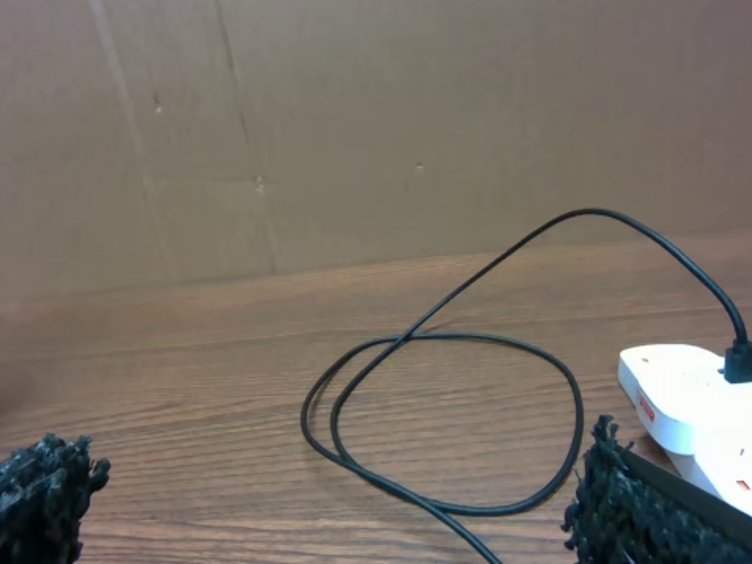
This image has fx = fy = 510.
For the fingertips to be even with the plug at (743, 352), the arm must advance 15.4 centimetres.
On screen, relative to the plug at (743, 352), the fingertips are lower.
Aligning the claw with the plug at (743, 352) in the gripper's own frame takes 21.0 centimetres right and 7.3 centimetres down.
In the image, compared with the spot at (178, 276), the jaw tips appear lower.
